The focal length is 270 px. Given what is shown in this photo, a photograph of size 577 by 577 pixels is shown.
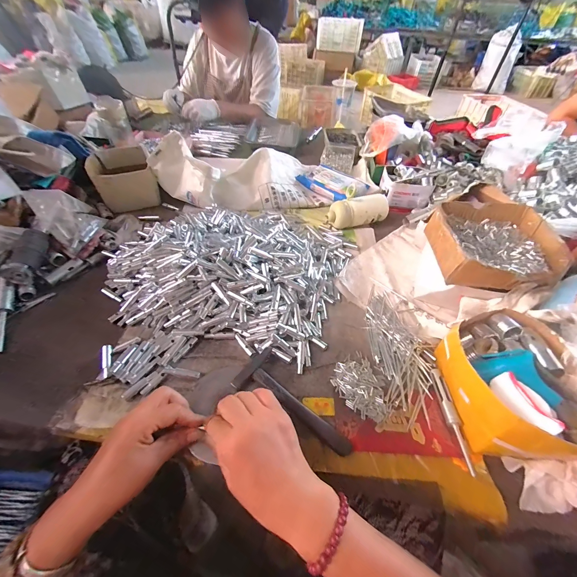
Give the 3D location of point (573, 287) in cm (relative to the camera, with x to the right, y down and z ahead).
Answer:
(44.9, -0.1, 42.4)

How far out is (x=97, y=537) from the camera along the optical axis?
376mm

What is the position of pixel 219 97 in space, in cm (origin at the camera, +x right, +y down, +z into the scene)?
(-31.0, -86.1, 121.2)

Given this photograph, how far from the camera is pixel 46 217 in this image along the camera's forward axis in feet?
1.846

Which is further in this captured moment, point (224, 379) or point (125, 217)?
point (125, 217)

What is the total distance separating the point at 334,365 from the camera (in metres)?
0.428

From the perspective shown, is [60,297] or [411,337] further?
[60,297]

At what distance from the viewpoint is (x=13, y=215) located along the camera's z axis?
1.859 ft

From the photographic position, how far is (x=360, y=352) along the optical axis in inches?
17.54

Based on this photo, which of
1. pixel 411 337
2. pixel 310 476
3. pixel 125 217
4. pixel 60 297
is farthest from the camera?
pixel 125 217

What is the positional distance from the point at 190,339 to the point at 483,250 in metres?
0.536

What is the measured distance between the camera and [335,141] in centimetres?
104.6

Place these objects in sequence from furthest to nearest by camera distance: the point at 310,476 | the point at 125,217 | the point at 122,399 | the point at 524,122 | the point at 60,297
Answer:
the point at 524,122 > the point at 125,217 > the point at 60,297 > the point at 122,399 > the point at 310,476

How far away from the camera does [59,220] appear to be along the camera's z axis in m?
0.551

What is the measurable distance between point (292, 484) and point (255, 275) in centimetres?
30.3

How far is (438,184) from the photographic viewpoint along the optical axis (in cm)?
72.4

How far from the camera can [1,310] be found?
0.445 m

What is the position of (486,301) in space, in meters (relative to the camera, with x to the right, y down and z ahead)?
(0.327, 0.022, 0.445)

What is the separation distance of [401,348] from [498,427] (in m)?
0.157

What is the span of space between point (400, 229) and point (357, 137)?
22.24 inches

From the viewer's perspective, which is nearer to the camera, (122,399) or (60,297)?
(122,399)

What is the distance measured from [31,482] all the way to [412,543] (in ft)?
2.387

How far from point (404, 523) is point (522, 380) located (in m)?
0.272
